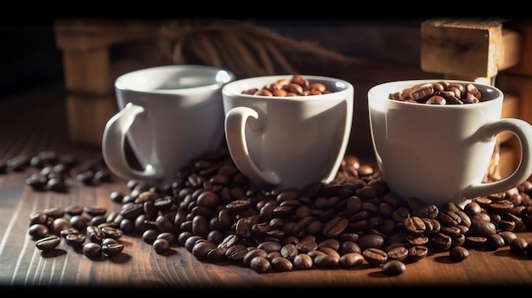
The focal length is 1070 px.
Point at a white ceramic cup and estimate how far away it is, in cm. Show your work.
Location: (165, 119)
Edge pixels: (109, 166), (226, 70)
Size in pixels = sqrt((226 - 109)^2 + (166 - 70)^2) = 151 px
True size ≈ 10.0 cm
Depth = focal length * true size / size in pixels = 1070 * 10.0 / 151 = 70.9 cm
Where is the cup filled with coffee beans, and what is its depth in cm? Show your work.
Location: (288, 127)
Edge pixels: (225, 131), (351, 124)
Size in pixels = sqrt((351 - 225)^2 + (131 - 124)^2) = 126 px
True size ≈ 7.8 cm
Depth = focal length * true size / size in pixels = 1070 * 7.8 / 126 = 66.2 cm
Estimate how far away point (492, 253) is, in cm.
61.0
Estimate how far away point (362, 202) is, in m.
0.633
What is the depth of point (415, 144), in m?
0.620
